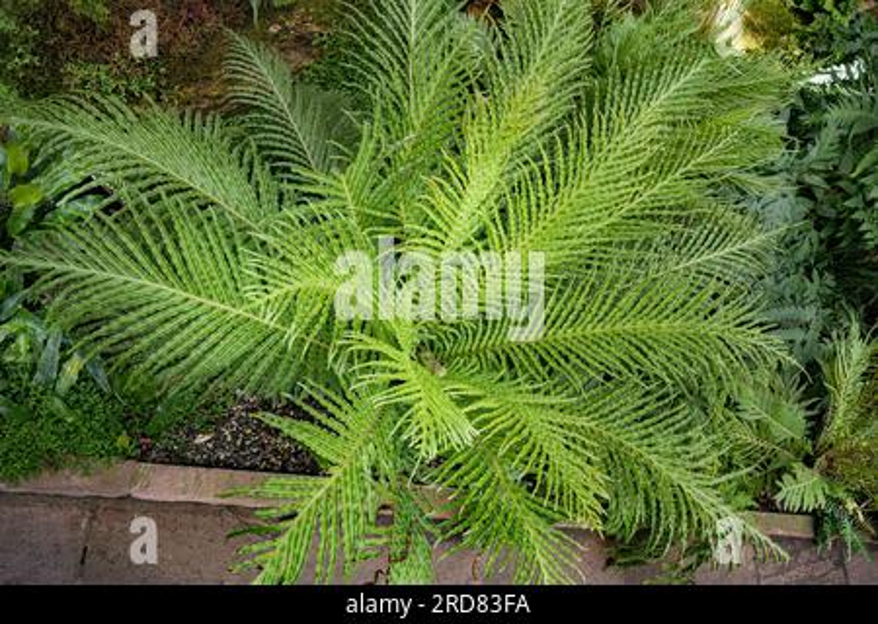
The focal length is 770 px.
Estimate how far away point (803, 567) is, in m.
2.52
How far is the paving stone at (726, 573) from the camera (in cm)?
245.1
